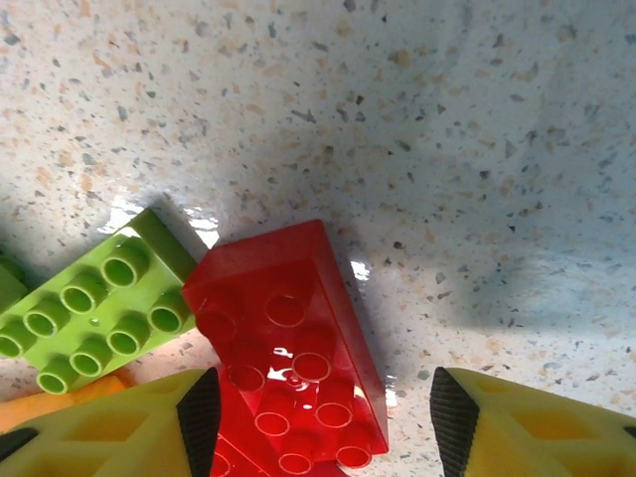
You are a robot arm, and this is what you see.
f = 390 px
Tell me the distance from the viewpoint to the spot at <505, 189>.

8.7 cm.

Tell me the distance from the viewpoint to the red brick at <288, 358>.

9.1 cm.

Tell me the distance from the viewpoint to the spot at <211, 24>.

7.8 cm.

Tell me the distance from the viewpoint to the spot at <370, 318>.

10.7 cm.

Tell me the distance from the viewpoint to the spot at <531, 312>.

10.1 cm.

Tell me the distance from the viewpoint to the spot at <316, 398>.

9.7 cm.

